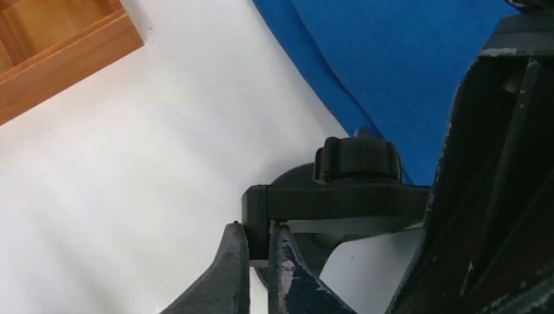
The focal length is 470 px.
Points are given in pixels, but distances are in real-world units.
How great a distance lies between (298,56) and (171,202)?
14.9cm

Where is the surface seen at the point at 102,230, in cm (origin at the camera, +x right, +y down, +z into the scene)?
(-13.2, 5.5, 35.2)

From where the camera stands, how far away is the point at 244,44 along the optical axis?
1.269ft

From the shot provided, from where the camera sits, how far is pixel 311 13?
367 mm

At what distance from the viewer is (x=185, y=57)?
15.12 inches

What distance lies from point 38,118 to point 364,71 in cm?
25.7

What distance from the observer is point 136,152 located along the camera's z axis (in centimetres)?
36.6

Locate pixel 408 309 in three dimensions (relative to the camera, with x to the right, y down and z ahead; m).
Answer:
(0.032, 0.037, 0.113)

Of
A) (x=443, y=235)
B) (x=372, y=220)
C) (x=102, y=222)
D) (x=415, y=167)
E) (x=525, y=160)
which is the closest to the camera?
(x=525, y=160)

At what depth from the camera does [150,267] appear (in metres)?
0.346

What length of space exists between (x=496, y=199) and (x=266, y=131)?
28.4 centimetres

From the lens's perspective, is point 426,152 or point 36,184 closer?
point 426,152

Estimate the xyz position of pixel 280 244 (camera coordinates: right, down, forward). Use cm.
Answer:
(0.1, 2.3, 12.2)

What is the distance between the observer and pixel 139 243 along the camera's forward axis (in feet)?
1.148

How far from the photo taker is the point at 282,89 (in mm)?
378

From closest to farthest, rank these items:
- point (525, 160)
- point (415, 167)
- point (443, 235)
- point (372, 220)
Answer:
point (525, 160)
point (443, 235)
point (372, 220)
point (415, 167)

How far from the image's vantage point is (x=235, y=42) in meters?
0.387

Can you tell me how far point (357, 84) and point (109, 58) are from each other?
195 mm

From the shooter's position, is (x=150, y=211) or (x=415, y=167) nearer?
(x=415, y=167)

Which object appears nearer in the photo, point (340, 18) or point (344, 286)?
point (344, 286)

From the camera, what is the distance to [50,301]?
0.339 meters

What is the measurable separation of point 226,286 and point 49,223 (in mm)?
307

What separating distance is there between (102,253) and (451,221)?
29.8 centimetres
